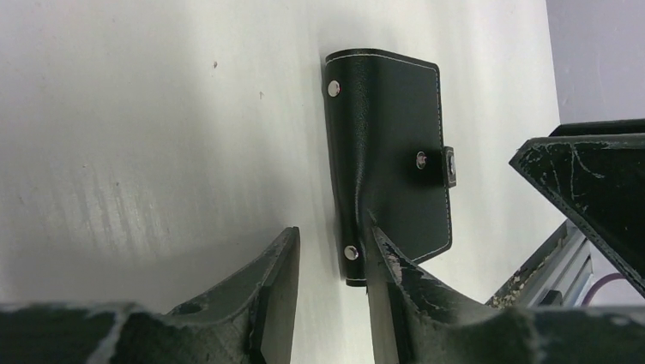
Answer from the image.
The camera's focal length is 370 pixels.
**What is the distance between the camera and the point at (x=307, y=258)? Roughly is fine.**
roughly 16 cm

**Give me the range from the camera to the point at (x=165, y=205). Roughly is fine.**
roughly 12 cm

**The point at (x=599, y=241) and the point at (x=165, y=205): distance? Roughly is fine.**
roughly 14 cm

**Between the point at (x=514, y=267) and the point at (x=599, y=241), which is nearer the lens?**
the point at (x=599, y=241)

**From the camera, how far is the point at (x=406, y=309)? Roughly is fine.**
roughly 7 cm

**The point at (x=514, y=267) is how far from the point at (x=307, y=258)? Roughly is fine.**
roughly 25 cm

**How far is the point at (x=530, y=244) from where the picture was taken? Roughly is fine.**
roughly 36 cm

